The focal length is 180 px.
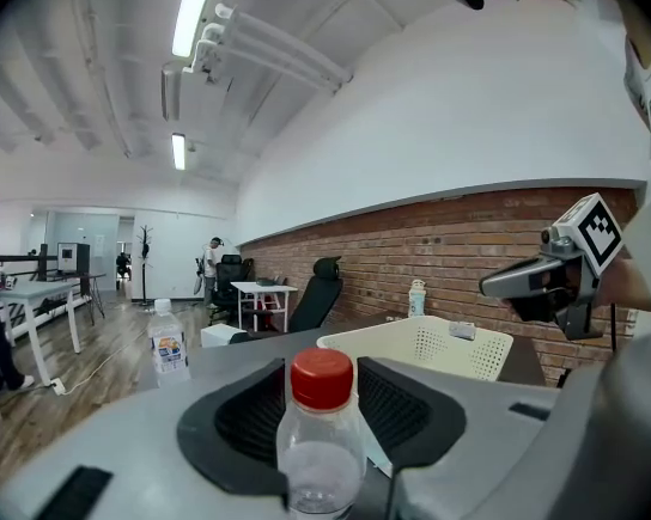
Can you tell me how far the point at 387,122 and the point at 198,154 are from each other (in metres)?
3.91

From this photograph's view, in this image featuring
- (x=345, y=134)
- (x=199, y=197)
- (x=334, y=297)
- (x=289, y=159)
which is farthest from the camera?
(x=199, y=197)

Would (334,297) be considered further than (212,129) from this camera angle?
No

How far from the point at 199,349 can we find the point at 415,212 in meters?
1.25

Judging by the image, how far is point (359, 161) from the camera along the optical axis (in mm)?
1242

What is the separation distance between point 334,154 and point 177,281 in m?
4.34

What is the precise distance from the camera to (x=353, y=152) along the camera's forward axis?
129.2 cm

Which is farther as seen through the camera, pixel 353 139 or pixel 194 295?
pixel 194 295

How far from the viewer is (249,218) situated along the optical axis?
3.38 m

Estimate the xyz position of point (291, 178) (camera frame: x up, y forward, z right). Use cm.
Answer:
(98.0, 206.3, -40.4)

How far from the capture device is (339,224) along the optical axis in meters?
1.57

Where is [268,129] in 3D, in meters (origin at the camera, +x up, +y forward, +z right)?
(2.136, 2.544, -0.909)

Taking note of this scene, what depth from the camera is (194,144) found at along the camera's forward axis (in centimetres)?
248.5

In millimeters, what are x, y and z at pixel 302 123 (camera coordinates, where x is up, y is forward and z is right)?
(1719, 1984, -285)

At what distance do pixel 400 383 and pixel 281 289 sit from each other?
6.454ft

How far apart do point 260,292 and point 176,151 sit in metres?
2.93

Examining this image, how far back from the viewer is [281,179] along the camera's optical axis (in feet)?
7.50

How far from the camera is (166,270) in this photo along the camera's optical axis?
132.95 inches

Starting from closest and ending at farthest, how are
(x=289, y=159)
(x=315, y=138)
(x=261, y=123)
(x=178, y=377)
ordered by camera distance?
(x=178, y=377) < (x=315, y=138) < (x=289, y=159) < (x=261, y=123)

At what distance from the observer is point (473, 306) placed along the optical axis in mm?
750

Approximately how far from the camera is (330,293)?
1.18 meters

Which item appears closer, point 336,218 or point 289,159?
point 336,218
